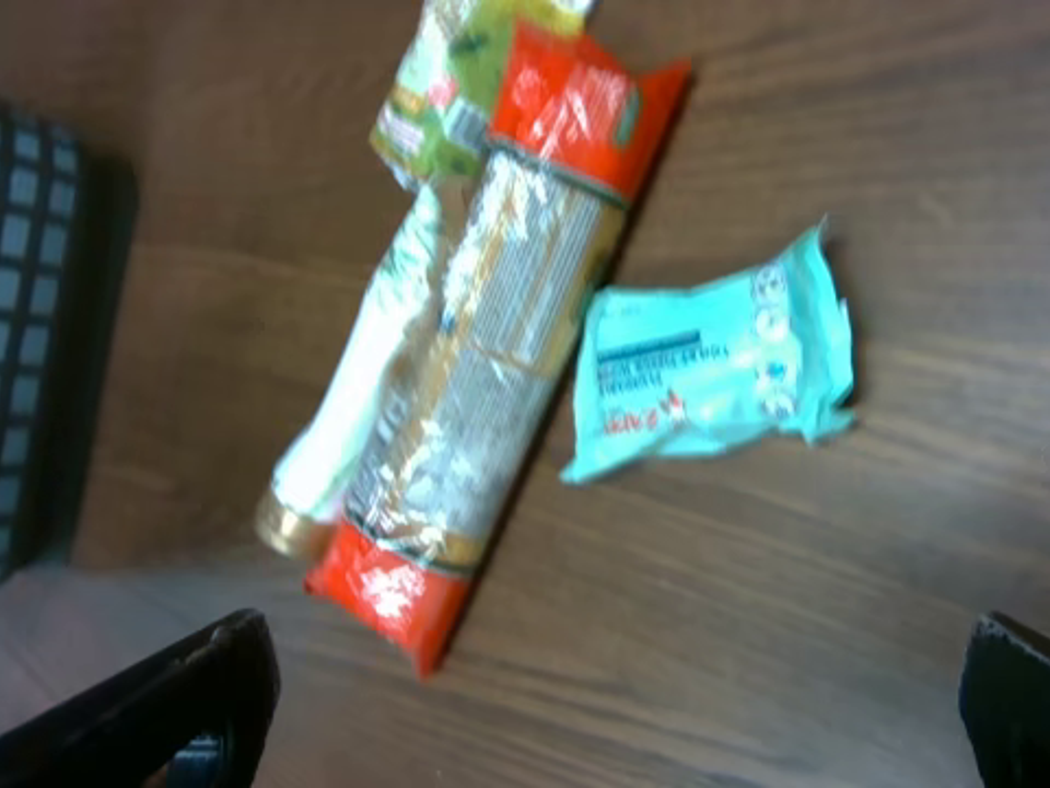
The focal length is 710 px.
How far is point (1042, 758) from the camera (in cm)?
8.0
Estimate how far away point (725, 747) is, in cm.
27.8
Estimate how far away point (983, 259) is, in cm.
24.8
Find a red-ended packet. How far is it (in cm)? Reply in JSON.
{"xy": [585, 117], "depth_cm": 28.8}
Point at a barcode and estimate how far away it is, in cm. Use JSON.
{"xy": [469, 123], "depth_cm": 33.6}
